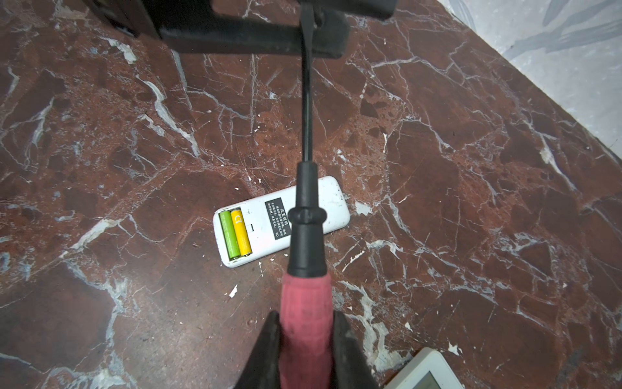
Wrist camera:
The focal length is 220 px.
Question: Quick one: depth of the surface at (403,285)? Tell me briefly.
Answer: That's 0.231 meters.

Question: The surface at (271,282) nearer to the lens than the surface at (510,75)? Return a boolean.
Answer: True

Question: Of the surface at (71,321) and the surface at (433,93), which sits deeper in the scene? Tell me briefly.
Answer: The surface at (433,93) is the more distant one.

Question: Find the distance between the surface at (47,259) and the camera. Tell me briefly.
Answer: About 0.196 meters.

